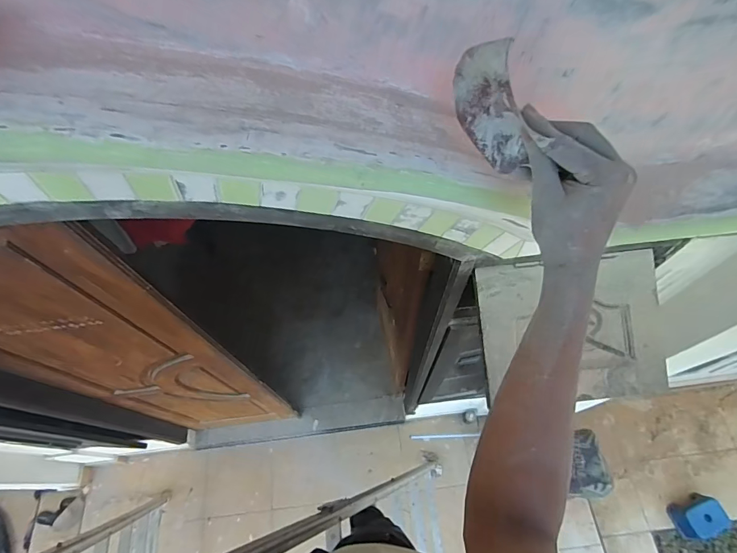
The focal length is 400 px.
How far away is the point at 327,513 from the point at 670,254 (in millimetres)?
1033

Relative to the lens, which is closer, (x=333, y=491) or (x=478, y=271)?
(x=478, y=271)

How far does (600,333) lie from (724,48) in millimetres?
563

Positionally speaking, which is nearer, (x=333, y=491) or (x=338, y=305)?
(x=333, y=491)

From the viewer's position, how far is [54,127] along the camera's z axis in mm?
301

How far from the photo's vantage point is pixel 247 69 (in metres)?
0.379

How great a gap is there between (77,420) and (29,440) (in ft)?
0.653

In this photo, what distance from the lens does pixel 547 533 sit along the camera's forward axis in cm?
34.9

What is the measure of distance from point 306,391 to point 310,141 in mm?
2664

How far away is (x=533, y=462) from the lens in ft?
1.152

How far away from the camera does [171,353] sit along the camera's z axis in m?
1.337

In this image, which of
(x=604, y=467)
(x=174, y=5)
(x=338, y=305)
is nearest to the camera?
(x=174, y=5)

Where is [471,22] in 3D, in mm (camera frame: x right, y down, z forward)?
(95, -235, 370)

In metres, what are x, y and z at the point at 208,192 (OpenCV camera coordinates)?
(-0.205, -0.108, 0.514)

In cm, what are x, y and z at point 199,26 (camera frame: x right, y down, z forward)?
(-14.7, -21.7, 34.7)

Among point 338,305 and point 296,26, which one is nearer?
point 296,26

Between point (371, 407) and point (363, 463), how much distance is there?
36.1 cm

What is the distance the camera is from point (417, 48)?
0.390 metres

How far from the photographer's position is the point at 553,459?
1.154ft

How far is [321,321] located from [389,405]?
2.493 ft

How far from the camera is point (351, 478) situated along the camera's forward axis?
2.568 m

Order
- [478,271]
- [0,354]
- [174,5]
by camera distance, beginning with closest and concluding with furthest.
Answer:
[174,5] < [478,271] < [0,354]

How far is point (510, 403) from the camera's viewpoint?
1.228 ft
